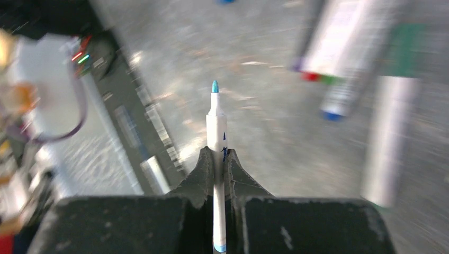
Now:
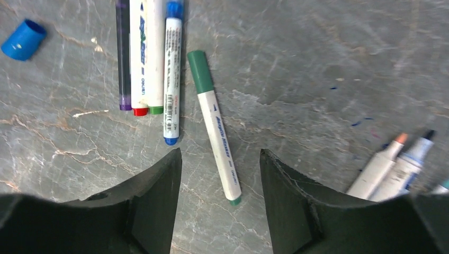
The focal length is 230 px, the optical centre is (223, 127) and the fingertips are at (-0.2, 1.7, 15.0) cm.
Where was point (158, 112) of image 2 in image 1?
[325, 81]
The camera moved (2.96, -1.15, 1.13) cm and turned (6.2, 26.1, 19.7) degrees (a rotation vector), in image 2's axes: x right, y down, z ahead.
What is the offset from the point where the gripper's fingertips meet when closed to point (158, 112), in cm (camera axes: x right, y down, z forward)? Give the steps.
Match in image 1: (325, 81)
Lens distortion: small
With the camera's turn undone = (325, 81) rotated by (-6.2, -26.1, -19.7) degrees = (200, 97)
Disparity in x = 200 - 158 = 42 px
Pixels from centre = 200 - 223 = -23 px
Depth = (focal length * move right - pixels from centre * move ahead) / disparity = (230 * 2.96 - (-23) * 1.13) / 42 = (680.8 - (-25.99)) / 42 = 706.79 / 42 = 16.8 cm
Right of the camera = (x - centre x) * depth / focal length = (158 - 223) * 16.8 / 230 = -4.7 cm
Down from the camera = (y - centre y) * depth / focal length = (112 - 127) * 16.8 / 230 = -1.1 cm
Offset = (right, down, depth) - fingertips = (-4.7, -1.1, 16.8) - (-0.2, 1.7, 15.0) = (-4.5, -2.8, 1.8) cm
Would closing now pinch that exact spot? no
